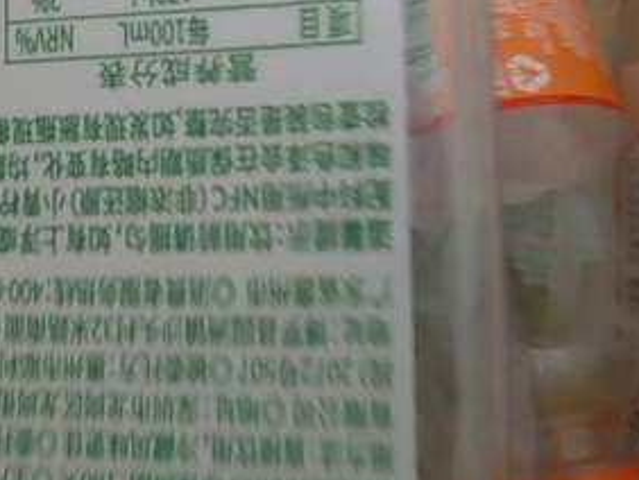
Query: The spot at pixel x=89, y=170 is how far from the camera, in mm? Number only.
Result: 66
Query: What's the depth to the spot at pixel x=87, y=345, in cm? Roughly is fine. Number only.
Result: 7
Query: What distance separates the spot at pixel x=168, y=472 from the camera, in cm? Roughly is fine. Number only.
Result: 6
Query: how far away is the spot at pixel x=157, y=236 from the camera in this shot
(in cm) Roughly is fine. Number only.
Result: 7
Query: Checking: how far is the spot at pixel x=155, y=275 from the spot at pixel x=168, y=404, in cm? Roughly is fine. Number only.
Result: 1
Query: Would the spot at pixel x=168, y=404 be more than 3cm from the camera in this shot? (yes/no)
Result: Yes
